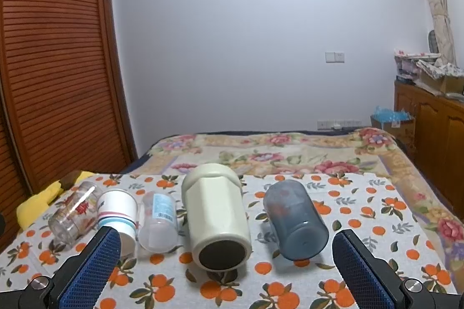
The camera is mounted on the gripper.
Prompt: Pulling a string tight with the white paper cup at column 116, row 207 as the anchor and the yellow plush toy as the far end, which way does it stretch in the image, right or left?
a: left
b: right
Response: a

Prompt: If a torch held at the camera lights two identical objects, which ends up lit more weakly, the yellow plush toy or the white paper cup?
a: the white paper cup
b: the yellow plush toy
Response: b

Prompt: Keeping the cream tumbler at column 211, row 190 visible while masking the white paper cup, from which side of the image should a card slide in: left or right?
a: left
b: right
Response: a

Prompt: To bring the camera into contact with one of the white paper cup or the yellow plush toy, which needs more travel?
a: the yellow plush toy
b: the white paper cup
Response: a

Prompt: To increase the gap between the yellow plush toy and the cream tumbler by moving only the yellow plush toy, do I sweep it left or right in the image?
a: left
b: right
Response: a

